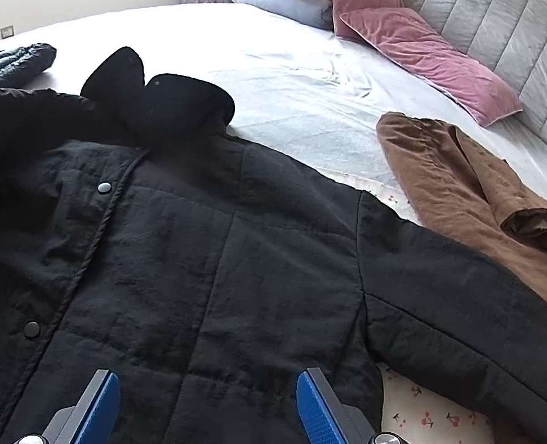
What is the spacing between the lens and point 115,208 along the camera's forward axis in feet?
0.953

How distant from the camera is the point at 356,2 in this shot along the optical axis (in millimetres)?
1055

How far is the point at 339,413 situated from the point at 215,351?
15.2 cm

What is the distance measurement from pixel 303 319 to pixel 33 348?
20.1 centimetres

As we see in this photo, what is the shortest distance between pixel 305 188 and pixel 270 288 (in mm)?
136

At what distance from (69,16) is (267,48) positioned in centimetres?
167.4

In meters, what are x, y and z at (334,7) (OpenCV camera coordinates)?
(0.250, -0.770, 1.053)

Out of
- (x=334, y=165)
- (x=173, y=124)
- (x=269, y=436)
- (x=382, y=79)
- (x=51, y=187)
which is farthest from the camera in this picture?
(x=382, y=79)

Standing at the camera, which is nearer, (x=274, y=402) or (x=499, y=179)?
(x=274, y=402)

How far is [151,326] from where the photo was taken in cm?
22.4

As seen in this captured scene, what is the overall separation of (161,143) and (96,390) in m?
0.323

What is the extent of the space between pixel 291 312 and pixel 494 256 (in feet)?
0.919

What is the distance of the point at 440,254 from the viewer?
1.075 feet

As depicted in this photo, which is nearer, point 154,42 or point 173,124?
point 173,124

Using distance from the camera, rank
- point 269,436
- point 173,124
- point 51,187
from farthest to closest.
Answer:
point 173,124
point 51,187
point 269,436

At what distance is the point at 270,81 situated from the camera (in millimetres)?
626

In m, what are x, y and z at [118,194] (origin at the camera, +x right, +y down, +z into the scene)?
(-0.144, -0.029, 0.302)

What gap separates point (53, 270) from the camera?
23.2 centimetres

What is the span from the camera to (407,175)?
457 mm

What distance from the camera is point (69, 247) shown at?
0.826 feet

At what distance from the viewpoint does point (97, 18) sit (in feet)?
2.841

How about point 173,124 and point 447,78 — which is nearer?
point 173,124

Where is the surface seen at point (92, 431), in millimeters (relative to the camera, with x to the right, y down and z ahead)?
(-48, 56, 71)
